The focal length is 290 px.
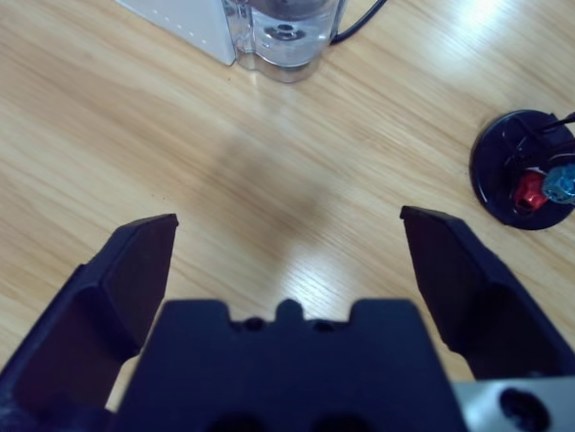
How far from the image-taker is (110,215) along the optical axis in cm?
25.5

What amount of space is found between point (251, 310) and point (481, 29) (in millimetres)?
340

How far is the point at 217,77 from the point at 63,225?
0.619 ft

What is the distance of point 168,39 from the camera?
0.883ft

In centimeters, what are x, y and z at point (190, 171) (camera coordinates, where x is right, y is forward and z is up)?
(-8.6, 26.1, 3.9)

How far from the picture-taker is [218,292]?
0.831 ft

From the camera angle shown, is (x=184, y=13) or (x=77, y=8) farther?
(x=77, y=8)

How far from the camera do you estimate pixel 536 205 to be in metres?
0.234

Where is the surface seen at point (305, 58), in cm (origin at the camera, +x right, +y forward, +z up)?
(1.4, 23.9, 12.6)

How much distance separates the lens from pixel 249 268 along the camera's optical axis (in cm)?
25.6

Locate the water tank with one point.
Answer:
[285,26]

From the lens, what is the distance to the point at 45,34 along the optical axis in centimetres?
26.5

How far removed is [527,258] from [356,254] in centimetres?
16.2

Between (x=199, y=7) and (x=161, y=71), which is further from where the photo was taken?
(x=161, y=71)

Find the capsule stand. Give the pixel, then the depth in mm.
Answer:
(493, 168), 262 mm

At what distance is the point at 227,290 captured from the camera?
0.254m

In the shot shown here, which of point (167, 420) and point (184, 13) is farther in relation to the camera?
point (184, 13)

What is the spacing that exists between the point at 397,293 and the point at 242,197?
164mm

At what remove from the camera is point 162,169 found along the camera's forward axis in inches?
10.24
